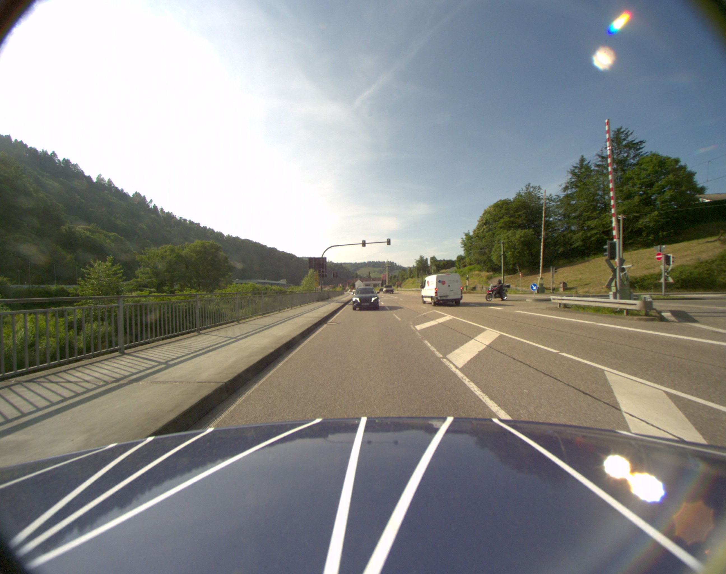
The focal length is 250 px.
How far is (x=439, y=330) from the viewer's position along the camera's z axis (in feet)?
29.2

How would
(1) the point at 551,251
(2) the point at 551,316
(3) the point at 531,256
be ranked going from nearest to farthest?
(2) the point at 551,316
(3) the point at 531,256
(1) the point at 551,251

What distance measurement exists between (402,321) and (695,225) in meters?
56.9

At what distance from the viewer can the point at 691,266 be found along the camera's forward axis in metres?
26.6

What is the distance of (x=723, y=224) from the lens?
120 ft

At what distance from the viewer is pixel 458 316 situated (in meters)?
12.3

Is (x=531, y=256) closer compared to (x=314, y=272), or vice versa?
(x=314, y=272)

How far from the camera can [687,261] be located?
91.2 ft

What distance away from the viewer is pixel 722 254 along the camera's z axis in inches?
1041

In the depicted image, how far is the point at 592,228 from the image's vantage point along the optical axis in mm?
44429

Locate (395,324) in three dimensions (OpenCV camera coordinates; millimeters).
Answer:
(1264, 1425, 10431)

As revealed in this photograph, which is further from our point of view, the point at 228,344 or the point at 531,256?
the point at 531,256

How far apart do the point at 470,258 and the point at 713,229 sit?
118 feet

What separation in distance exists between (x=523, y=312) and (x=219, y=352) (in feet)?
42.9

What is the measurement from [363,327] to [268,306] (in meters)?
5.60

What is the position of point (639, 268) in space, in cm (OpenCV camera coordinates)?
(3285, -254, 3046)

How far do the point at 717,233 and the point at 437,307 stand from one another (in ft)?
161

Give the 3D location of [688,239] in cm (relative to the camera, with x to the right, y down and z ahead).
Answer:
(4721, -739, 3718)

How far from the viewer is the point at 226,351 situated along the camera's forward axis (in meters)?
6.19

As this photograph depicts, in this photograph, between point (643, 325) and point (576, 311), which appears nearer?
point (643, 325)

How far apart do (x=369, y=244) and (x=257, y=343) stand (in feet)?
84.5

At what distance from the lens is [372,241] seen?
30.2 m

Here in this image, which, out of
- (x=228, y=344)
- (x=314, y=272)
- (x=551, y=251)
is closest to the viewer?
(x=228, y=344)
